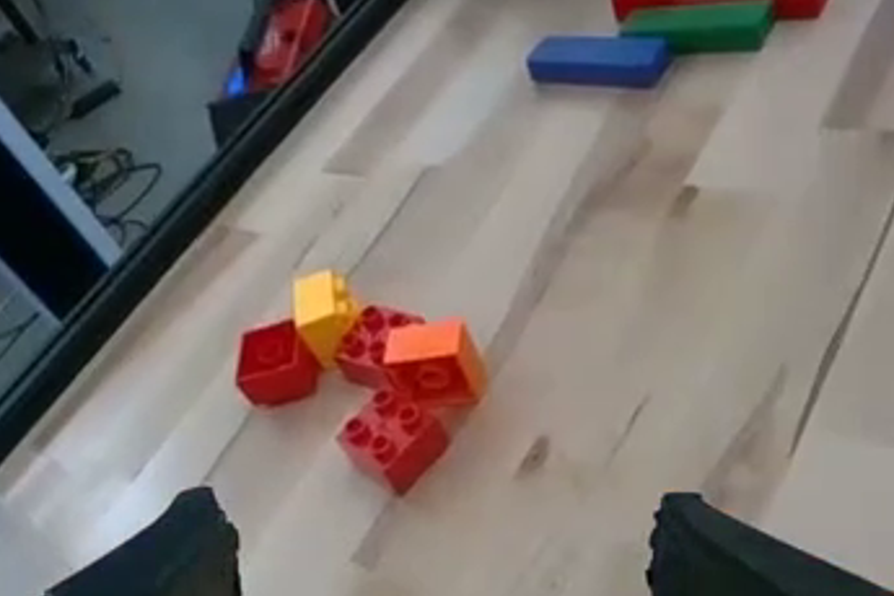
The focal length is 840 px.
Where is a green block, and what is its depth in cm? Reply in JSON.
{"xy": [706, 27], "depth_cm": 42.7}
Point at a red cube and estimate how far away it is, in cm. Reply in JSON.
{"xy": [278, 371], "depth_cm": 37.9}
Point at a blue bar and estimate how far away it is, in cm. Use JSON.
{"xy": [573, 60], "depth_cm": 45.5}
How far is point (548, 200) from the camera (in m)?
0.41
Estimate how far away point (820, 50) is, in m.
0.40
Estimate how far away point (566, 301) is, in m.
0.37
